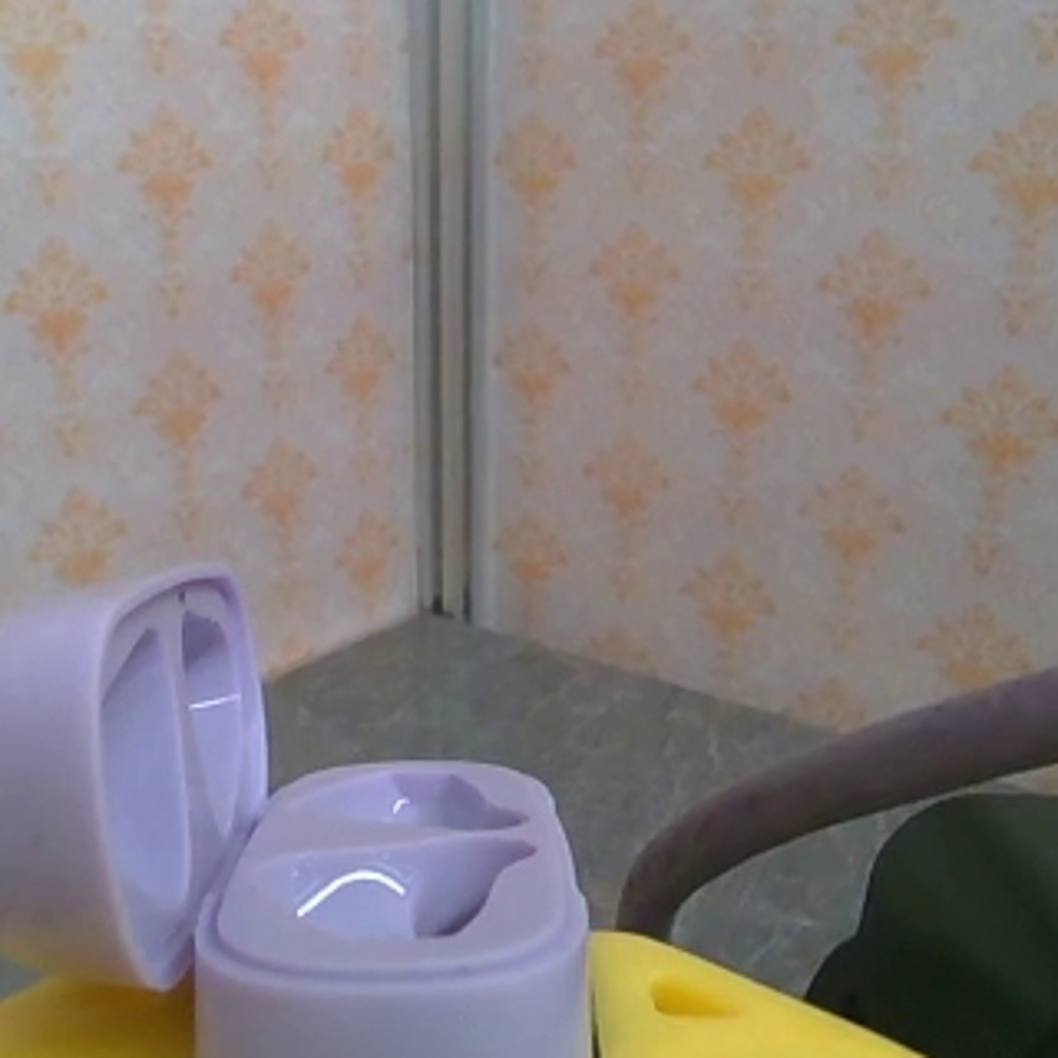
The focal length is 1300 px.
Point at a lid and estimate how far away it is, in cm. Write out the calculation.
Location: (84, 755)
Opposite edges: (65, 599), (105, 981)
Size in the image = √((105 - 65)² + (981 - 599)²) = 384 px
Actual size ≈ 1.9 cm
Distance from the camera = focal length × actual size / size in the image = 1300 × 1.9 / 384 = 6.4 cm
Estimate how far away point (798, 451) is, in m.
0.711
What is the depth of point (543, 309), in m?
0.801
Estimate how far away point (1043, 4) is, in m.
0.583
